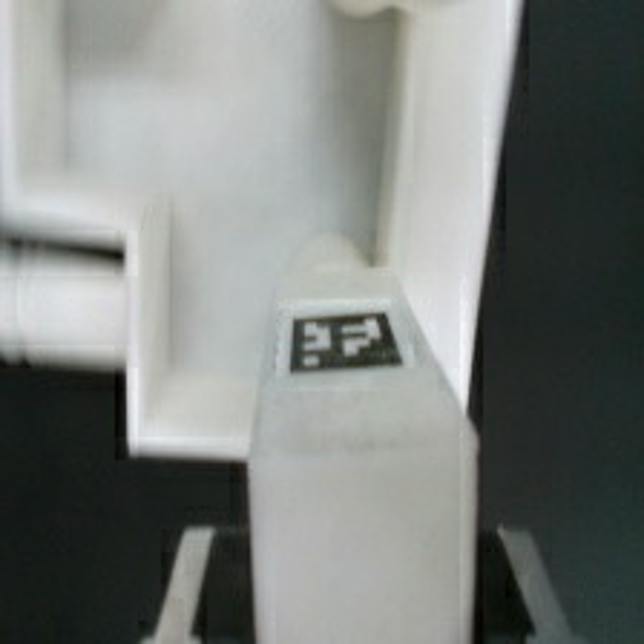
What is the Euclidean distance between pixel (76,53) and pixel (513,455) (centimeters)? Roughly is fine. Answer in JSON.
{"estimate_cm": 16}

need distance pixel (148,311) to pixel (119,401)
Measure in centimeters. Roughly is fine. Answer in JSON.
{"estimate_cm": 4}

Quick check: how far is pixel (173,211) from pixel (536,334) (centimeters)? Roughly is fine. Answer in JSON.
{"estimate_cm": 12}

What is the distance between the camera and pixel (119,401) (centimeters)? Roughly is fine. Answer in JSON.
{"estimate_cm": 15}

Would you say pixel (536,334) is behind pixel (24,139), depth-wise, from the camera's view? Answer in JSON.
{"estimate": true}

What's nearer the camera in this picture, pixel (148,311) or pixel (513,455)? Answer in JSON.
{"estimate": "pixel (148,311)"}

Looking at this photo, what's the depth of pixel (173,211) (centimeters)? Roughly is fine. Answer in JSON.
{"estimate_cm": 14}

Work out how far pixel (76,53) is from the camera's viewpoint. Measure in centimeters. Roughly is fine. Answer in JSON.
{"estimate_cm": 13}

